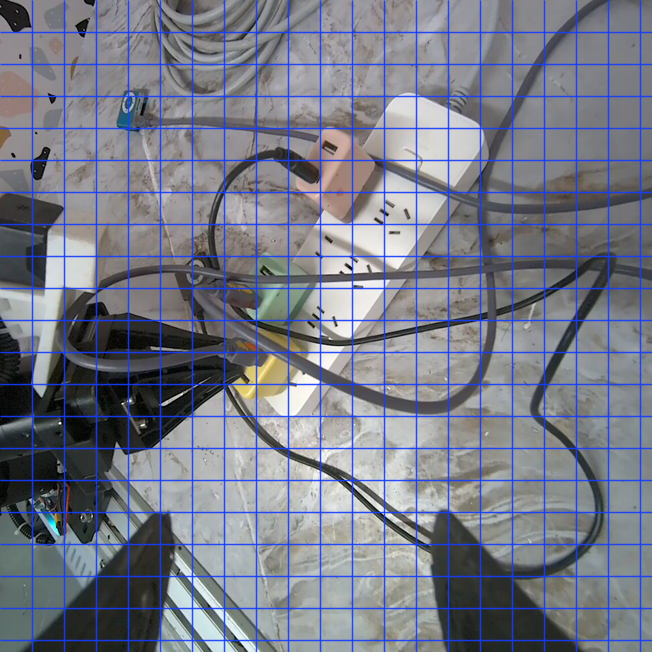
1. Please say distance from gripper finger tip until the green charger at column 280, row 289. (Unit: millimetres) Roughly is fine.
About 161 millimeters straight-line.
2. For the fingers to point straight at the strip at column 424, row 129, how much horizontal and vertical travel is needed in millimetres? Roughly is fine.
Approximately 79 millimeters right and 87 millimeters up.
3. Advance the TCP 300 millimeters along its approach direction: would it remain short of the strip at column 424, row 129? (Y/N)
N
